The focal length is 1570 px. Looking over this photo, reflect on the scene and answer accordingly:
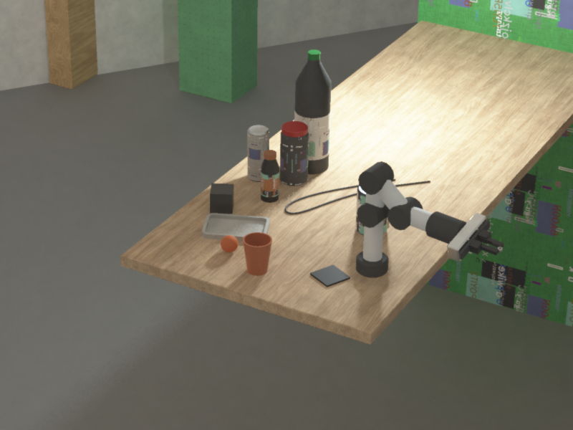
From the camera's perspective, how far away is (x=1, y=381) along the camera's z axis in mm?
4697

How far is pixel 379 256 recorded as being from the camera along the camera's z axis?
11.405 feet

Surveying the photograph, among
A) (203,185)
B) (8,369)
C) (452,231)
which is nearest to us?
(452,231)

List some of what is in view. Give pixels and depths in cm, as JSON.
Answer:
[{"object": "can", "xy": [256, 150], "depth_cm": 382.1}, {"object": "jar", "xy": [294, 153], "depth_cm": 380.2}]

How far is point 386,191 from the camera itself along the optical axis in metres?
3.38

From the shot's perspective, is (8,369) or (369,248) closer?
(369,248)

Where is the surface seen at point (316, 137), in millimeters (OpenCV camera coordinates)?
(75, -190, 3859)

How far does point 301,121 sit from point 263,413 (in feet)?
3.60

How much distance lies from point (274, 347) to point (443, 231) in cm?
165.0

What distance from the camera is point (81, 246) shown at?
539.7cm

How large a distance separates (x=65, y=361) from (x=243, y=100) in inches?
77.03

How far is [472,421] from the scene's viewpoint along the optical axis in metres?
4.56

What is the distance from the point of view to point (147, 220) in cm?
556.6

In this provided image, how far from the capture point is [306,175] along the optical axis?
385.6 cm

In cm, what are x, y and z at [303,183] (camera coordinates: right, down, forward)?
(4.1, -7.8, 385.1)

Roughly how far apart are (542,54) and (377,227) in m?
1.37

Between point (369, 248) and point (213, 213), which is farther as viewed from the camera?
point (213, 213)

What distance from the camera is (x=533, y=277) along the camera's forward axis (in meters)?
5.00
